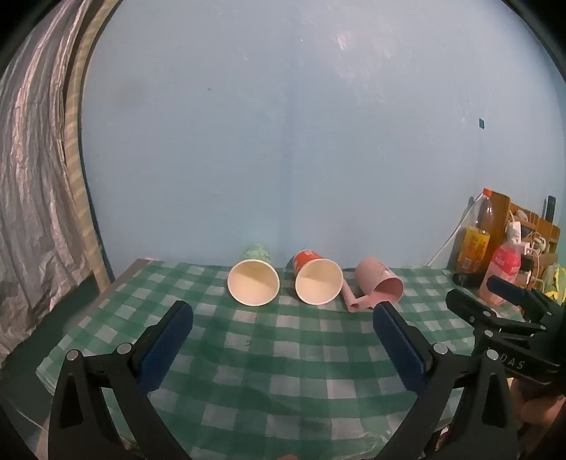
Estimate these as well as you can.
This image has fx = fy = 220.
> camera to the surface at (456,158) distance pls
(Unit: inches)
The camera is 16.5 inches from the surface at (456,158).
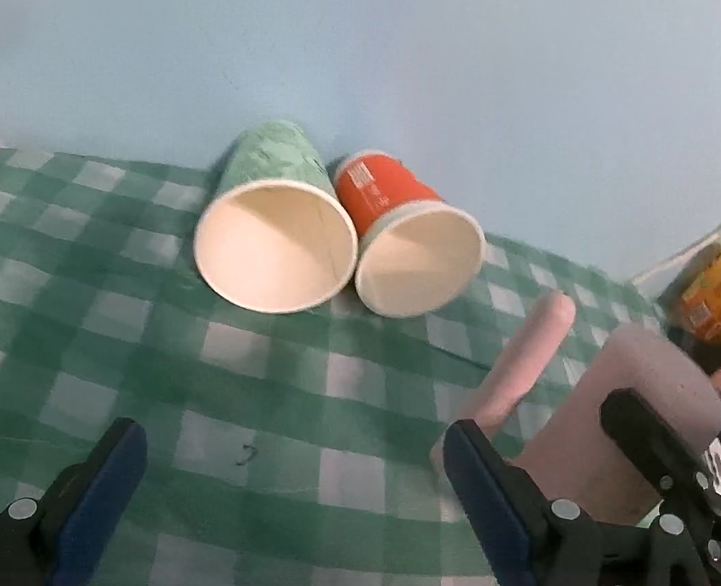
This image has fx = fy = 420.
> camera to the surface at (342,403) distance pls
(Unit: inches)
The camera is 9.0 inches from the surface at (342,403).
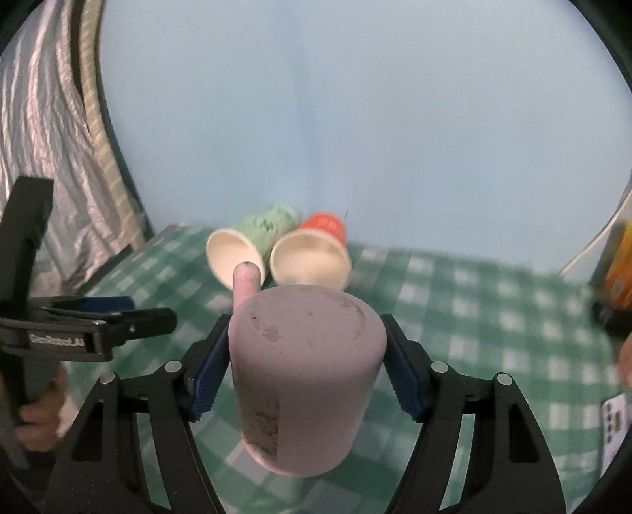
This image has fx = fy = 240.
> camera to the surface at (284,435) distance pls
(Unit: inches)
The camera is 3.2 inches from the surface at (284,435).
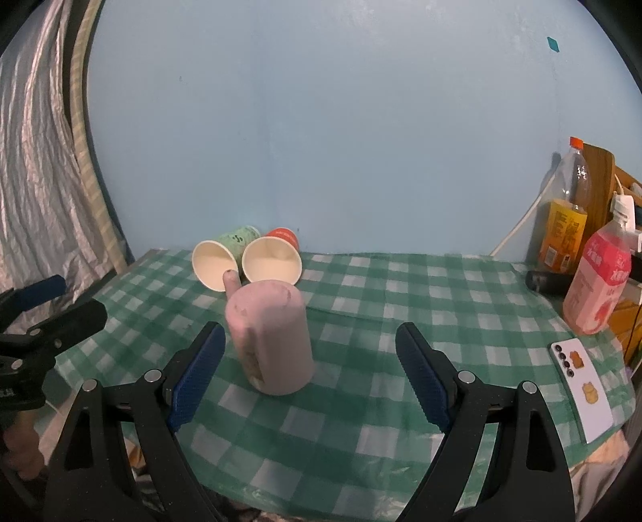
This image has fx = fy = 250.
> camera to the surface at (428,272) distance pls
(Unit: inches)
The camera is 15.4 inches from the surface at (428,272).
